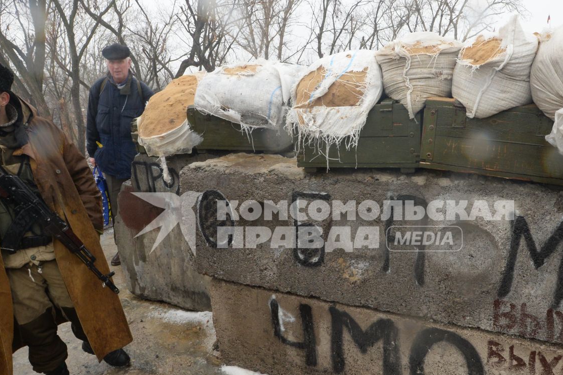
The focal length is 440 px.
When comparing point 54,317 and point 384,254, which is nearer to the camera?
point 384,254

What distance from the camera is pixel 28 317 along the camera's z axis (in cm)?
259

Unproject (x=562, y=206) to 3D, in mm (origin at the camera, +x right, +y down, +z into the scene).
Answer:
(1243, 82, 1837)

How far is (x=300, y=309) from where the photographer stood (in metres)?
2.68

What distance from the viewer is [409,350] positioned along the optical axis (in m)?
2.34

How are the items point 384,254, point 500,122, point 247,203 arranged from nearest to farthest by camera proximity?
1. point 500,122
2. point 384,254
3. point 247,203

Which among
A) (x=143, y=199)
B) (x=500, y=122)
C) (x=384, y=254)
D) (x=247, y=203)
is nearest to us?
(x=500, y=122)

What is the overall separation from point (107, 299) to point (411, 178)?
1.97m

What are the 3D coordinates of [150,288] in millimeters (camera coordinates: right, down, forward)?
(-1214, 958, 4180)

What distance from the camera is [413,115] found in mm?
2095

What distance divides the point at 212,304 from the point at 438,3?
1537cm

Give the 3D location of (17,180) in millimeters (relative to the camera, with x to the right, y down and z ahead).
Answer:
(-1375, -23, 2462)

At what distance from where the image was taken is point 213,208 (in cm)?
286

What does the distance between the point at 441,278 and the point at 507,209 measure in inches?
18.9

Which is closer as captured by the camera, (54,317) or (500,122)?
(500,122)

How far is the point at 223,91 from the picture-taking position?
2.81 meters

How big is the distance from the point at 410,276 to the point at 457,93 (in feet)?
3.10

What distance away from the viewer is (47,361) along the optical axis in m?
2.71

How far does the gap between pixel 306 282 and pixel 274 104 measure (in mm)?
1082

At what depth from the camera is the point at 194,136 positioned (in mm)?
3306

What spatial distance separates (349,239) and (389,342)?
640 mm

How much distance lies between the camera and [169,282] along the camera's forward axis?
4028mm

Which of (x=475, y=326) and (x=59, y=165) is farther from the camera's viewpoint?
(x=59, y=165)
